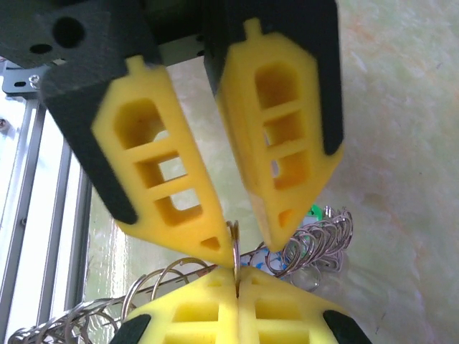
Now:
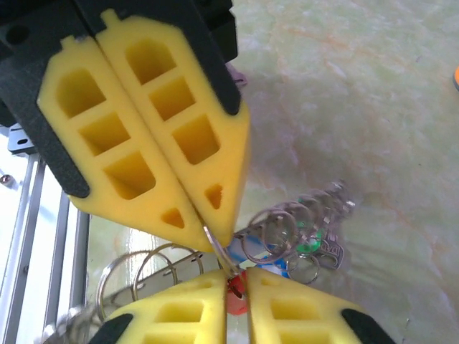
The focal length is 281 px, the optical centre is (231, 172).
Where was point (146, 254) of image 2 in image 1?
hidden
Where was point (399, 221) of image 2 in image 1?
[393, 224]
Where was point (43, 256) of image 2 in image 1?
[42, 212]
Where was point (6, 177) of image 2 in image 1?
[2, 122]
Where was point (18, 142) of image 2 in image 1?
[15, 85]
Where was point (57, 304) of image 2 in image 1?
[56, 261]
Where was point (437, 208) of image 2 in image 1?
[427, 217]
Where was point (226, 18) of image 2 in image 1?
moved
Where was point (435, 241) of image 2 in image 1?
[420, 246]
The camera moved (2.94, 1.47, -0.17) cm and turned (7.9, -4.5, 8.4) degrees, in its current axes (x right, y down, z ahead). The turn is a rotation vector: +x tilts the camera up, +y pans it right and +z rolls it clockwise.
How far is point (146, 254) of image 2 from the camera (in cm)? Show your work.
In image 1: hidden, so can't triangulate
Depth: about 22.4 cm
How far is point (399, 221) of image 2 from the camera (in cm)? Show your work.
In image 1: (393, 224)
Lens distortion: small
With the camera's turn undone = (393, 224) rotated by (-7.9, 4.5, -8.4) degrees = (439, 241)
Disparity in x = 439 - 399 = 40 px
Pixels from centre = 439 - 231 = 208 px
Depth = (focal length * move right - pixels from centre * move ahead) / disparity = (281 * 2.94 - 208 * (-0.17)) / 40 = (826.14 - (-35.36)) / 40 = 861.5 / 40 = 21.5 cm
